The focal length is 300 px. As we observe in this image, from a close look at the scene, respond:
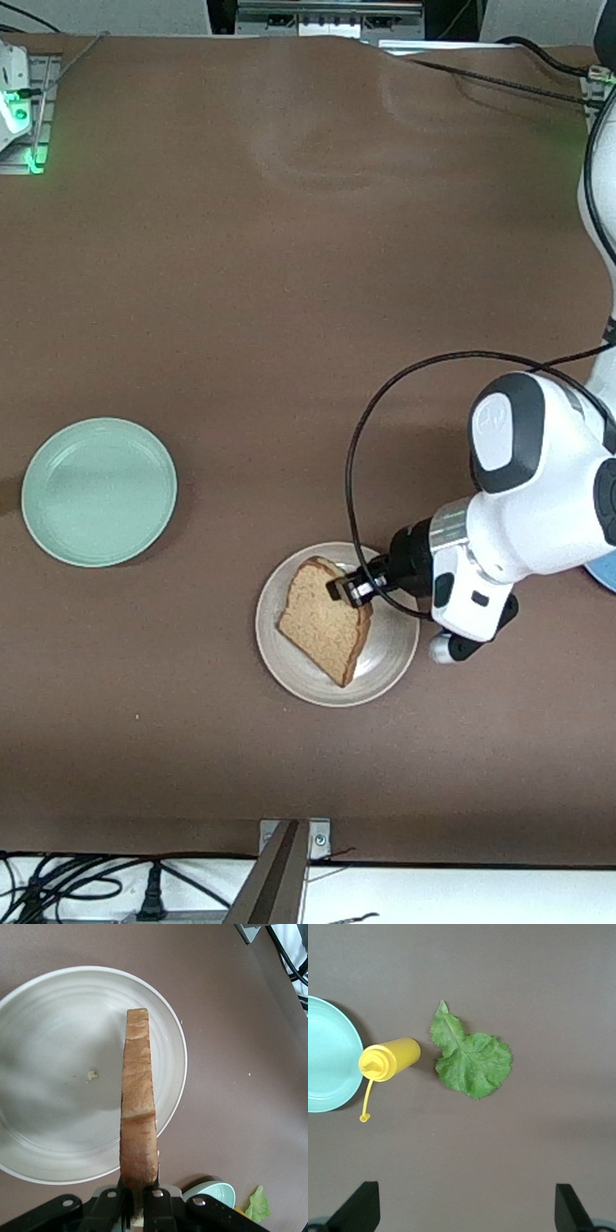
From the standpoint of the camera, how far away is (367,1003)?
518mm

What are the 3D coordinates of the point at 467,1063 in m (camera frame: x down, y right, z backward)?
(-0.024, 0.009, -0.510)

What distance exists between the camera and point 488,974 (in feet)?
1.579

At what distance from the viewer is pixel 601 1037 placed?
0.479 meters

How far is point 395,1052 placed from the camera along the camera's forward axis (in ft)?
1.333

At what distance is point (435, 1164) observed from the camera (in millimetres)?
571

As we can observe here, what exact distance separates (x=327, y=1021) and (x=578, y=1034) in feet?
1.374

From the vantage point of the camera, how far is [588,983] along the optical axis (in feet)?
1.521

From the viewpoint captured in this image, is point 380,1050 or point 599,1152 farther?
point 599,1152

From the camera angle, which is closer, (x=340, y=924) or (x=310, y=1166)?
(x=340, y=924)

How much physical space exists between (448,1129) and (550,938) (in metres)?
0.362

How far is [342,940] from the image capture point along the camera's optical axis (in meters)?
0.499

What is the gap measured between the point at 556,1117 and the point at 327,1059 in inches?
16.23

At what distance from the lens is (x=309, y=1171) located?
1.994ft

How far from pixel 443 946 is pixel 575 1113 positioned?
1.168 feet

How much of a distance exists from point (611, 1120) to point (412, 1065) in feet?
1.185

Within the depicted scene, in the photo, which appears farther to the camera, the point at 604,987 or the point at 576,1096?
the point at 576,1096

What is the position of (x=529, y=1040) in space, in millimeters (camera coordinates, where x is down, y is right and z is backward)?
(-63, 113, -497)

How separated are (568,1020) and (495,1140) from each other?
9.66 inches

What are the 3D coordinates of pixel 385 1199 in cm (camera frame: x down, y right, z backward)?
(23.7, -14.9, -60.1)

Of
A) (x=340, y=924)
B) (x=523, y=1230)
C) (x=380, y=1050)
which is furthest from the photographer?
(x=523, y=1230)

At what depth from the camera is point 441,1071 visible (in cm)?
51.5

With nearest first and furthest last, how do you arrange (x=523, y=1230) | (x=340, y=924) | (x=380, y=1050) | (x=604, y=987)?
(x=380, y=1050)
(x=604, y=987)
(x=340, y=924)
(x=523, y=1230)
